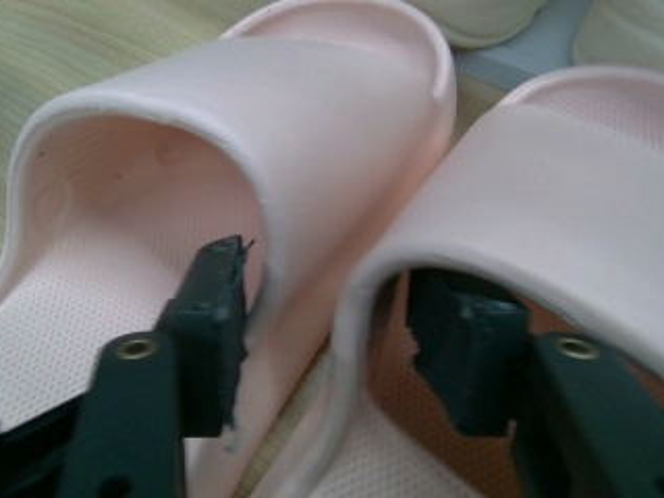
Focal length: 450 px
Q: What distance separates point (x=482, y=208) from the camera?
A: 10.0 cm
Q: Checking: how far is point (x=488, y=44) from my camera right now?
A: 19.4 cm
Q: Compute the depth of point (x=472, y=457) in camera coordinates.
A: 10.9 cm
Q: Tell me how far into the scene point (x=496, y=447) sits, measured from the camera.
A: 11.0 cm
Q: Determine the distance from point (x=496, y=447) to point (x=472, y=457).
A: 0.6 cm
